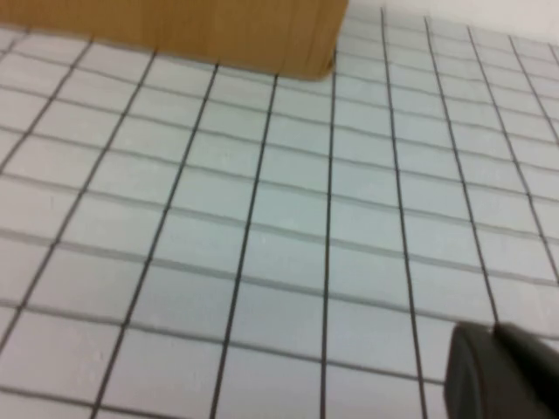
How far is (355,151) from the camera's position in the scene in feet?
1.27

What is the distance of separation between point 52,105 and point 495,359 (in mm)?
337

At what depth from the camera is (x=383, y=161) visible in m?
0.38

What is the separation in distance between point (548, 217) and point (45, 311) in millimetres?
327

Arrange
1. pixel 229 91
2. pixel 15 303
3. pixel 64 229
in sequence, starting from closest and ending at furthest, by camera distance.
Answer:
pixel 15 303, pixel 64 229, pixel 229 91

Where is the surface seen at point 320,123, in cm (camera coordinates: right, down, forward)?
(3.2, -7.4, 40.2)

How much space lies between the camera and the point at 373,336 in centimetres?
27.7

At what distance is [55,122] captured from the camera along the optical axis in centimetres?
34.5

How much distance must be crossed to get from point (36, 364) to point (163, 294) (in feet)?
0.21

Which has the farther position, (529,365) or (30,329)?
(30,329)

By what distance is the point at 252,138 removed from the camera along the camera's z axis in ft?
1.23

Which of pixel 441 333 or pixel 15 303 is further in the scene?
pixel 441 333

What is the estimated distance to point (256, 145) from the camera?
369 mm

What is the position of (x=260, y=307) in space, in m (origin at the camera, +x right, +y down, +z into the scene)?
(-0.009, 0.045, 0.276)

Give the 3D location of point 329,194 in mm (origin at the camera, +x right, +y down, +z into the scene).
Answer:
(34, -18, 348)

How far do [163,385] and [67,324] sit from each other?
55 millimetres

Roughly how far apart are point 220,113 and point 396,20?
0.27 meters

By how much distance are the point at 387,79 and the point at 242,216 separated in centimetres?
22.5

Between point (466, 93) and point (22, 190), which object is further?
point (466, 93)

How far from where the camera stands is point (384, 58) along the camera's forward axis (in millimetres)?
494

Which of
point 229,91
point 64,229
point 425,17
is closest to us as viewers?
point 64,229

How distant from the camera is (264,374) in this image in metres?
0.25

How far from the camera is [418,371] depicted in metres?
0.27
